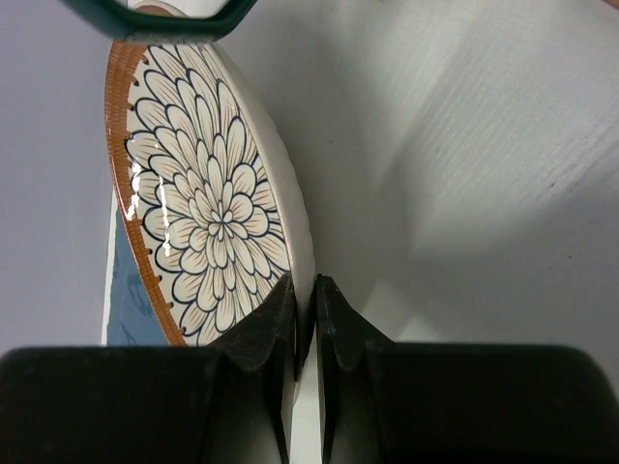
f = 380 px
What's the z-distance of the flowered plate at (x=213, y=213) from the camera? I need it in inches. Roughly 8.6 inches.
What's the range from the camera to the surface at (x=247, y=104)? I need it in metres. The camera is 0.124 metres from the surface at (x=247, y=104).
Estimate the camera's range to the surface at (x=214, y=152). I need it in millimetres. Estimated at 203 millimetres.
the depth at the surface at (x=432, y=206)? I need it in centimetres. 13.0 centimetres, roughly.
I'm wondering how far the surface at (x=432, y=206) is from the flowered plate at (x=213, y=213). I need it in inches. Somewhere around 5.2 inches.
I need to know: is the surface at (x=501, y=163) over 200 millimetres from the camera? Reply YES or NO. NO
